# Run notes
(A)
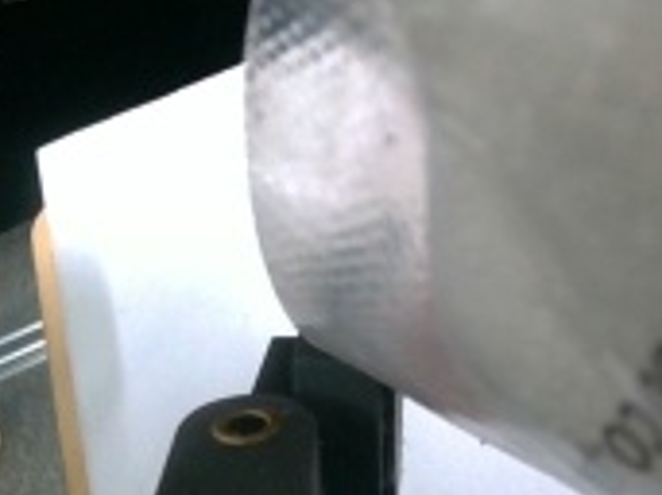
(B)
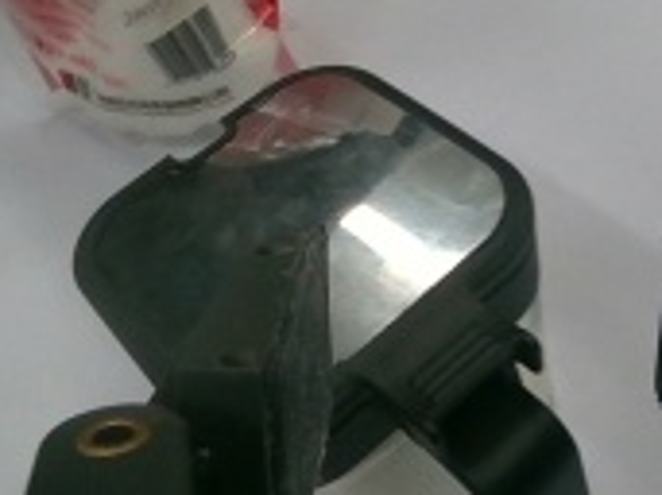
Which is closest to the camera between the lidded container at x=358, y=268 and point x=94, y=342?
The lidded container at x=358, y=268

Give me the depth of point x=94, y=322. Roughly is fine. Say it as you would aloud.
Two hundred seventy-nine millimetres

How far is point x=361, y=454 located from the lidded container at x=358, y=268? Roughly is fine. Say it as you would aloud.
Thirty-two millimetres

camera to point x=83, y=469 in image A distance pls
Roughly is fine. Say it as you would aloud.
Two hundred seventy-eight millimetres

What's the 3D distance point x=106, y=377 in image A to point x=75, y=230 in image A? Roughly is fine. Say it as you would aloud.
Eighty-two millimetres

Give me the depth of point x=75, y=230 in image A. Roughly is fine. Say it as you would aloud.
Three hundred fifty-seven millimetres

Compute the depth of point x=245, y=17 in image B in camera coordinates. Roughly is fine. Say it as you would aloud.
Two hundred ninety millimetres

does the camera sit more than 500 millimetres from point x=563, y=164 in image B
Nope

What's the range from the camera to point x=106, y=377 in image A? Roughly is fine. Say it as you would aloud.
Two hundred ninety-nine millimetres

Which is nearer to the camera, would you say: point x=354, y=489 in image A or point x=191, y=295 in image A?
Point x=354, y=489 in image A

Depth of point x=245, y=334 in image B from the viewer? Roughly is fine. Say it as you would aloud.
Seventy-nine millimetres

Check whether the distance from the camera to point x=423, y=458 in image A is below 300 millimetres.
Yep

